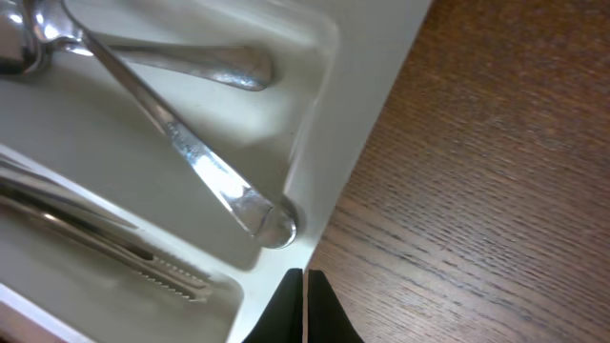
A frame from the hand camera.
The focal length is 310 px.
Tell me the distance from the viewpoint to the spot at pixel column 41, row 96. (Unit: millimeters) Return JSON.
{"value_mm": 173}
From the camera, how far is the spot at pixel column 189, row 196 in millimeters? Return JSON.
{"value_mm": 146}
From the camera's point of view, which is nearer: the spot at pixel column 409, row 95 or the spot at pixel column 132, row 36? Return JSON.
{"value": "spot at pixel column 409, row 95"}
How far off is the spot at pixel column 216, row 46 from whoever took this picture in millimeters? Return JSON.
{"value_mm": 146}
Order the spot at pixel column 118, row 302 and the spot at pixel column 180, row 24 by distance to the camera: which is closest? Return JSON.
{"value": "spot at pixel column 180, row 24"}
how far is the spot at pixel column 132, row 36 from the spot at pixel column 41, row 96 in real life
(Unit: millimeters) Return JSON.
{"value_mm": 68}
